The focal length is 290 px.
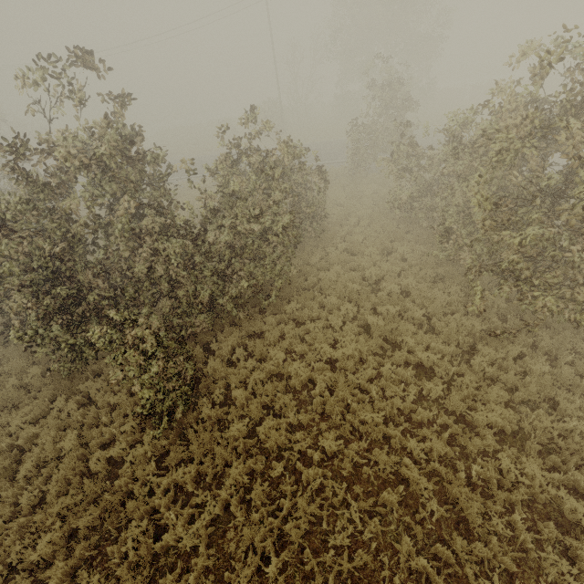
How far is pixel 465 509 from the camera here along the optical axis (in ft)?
17.6

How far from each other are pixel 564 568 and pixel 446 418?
265cm

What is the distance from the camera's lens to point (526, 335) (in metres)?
8.20

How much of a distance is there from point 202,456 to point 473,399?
6.53 m

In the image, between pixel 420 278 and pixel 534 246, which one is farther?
pixel 420 278

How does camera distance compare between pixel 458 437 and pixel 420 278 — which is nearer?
pixel 458 437

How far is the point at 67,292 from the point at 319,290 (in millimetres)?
7763

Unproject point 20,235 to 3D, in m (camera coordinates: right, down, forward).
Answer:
(-6.04, -1.25, 6.49)

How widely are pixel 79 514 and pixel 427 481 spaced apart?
24.0 feet

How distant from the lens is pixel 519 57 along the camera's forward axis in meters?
7.04

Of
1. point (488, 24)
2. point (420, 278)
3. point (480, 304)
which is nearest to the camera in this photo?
point (480, 304)

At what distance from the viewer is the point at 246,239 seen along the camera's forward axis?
9.54 metres

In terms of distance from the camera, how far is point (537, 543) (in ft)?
16.4

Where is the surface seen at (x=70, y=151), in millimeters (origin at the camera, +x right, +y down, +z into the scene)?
(-4730, -3014, 6242)

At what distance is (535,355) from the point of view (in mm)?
7754

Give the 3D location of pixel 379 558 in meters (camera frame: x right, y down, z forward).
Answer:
(1.54, 4.71, 5.15)

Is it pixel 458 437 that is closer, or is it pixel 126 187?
pixel 458 437

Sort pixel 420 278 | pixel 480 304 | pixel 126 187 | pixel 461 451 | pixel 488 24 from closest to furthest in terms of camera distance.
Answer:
pixel 461 451
pixel 480 304
pixel 126 187
pixel 420 278
pixel 488 24

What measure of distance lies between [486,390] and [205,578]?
22.6 ft

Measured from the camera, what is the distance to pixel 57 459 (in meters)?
7.50

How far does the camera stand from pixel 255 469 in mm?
6586

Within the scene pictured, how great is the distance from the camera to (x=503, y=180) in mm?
8203
